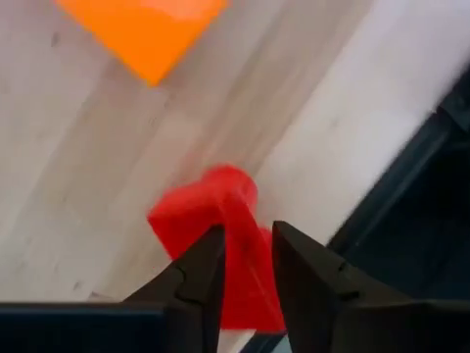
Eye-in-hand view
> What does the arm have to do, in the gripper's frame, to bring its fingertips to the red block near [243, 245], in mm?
2mm left, 3mm down, 2mm back
